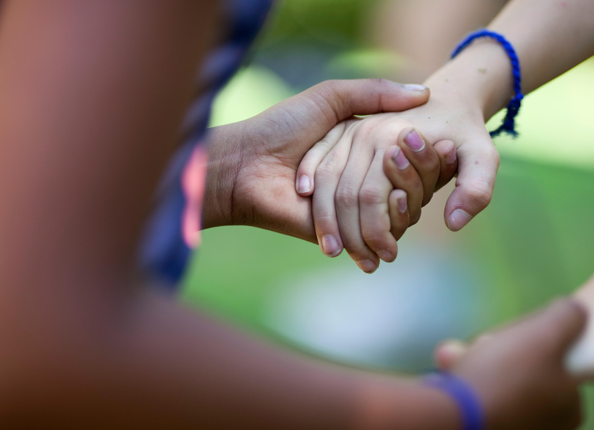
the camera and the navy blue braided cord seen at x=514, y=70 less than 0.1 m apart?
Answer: No
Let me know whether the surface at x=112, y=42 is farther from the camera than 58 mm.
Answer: Yes
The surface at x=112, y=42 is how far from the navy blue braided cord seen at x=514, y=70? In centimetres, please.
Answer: Around 21 cm
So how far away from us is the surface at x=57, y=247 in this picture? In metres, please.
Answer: Around 0.14 m
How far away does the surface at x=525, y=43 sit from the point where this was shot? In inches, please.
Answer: Around 11 in
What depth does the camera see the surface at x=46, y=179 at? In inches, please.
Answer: Around 5 in
